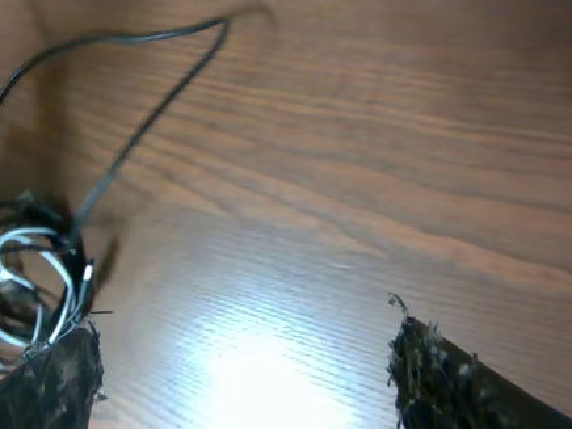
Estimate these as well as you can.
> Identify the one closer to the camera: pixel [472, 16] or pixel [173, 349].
pixel [472, 16]
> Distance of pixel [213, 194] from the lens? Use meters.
0.30
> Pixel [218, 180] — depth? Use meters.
0.30
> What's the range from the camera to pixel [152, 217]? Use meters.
0.31
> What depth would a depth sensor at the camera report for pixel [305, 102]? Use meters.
0.28
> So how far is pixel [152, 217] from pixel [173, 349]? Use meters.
0.10
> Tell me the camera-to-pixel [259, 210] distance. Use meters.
0.29
